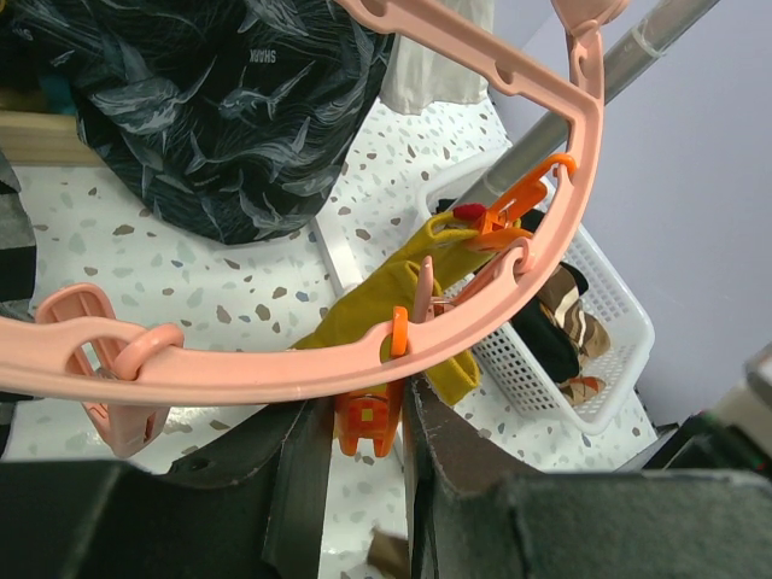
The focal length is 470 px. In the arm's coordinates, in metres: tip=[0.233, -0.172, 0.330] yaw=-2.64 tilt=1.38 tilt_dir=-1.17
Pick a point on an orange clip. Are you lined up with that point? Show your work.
Orange clip: pixel (368, 425)
Spot straight below the gripper: (367, 371)
Gap right in the image ≈ -0.003 m
Gap up in the image ≈ -0.019 m
Image right, in the arm's axes = (cos(yaw), sin(yaw)) = (cos(-2.64), sin(-2.64)) = (-0.877, -0.481)
Image up, in the arm's axes = (-sin(yaw), cos(yaw)) = (0.481, -0.877)
Move = gap right * image right + gap up * image up = -0.003 * (-0.877, -0.481) + (-0.019) * (0.481, -0.877) = (-0.007, 0.018) m
Goal = tip + move = (0.233, -0.172) + (-0.007, 0.018) = (0.226, -0.154) m
Length of the move = sqrt((-0.007)^2 + 0.018^2) = 0.019 m
Lined up (within 0.02 m)? 0.019 < 0.02, so yes
